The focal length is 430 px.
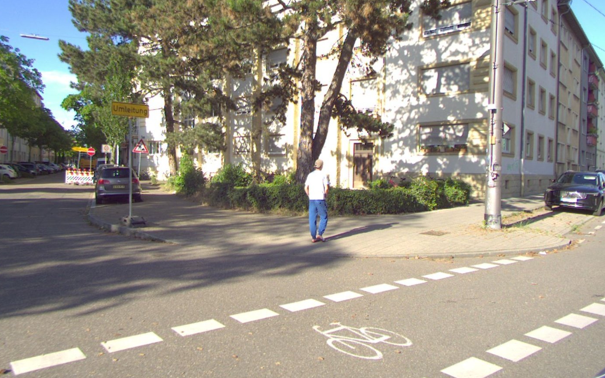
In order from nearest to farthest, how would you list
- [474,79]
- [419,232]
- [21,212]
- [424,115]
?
[419,232] → [21,212] → [474,79] → [424,115]

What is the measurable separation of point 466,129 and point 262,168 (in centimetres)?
1501

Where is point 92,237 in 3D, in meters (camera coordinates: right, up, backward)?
(-4.43, -0.99, -8.68)

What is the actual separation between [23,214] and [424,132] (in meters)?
20.3

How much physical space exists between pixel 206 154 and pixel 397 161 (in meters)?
17.9

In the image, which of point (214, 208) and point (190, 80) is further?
point (190, 80)

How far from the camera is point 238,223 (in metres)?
11.2

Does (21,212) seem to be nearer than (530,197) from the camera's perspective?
Yes

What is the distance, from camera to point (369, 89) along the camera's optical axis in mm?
27608

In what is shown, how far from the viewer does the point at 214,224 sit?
10.7 metres

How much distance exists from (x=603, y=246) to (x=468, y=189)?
924 cm

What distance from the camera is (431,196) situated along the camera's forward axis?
16.5 meters

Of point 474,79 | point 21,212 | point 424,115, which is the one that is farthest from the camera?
point 424,115

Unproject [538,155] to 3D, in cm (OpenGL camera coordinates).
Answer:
(1527, 217, -3010)

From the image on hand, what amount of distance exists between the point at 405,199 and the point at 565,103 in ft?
98.2

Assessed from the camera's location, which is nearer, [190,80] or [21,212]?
[21,212]

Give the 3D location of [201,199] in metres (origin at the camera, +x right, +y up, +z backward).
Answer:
(-3.84, -0.41, -16.09)

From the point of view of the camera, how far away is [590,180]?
19533mm

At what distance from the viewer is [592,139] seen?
1930 inches

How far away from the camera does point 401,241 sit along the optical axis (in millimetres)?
9361

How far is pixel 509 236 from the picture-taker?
421 inches

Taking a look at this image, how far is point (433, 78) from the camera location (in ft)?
81.1

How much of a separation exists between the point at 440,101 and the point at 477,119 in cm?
217
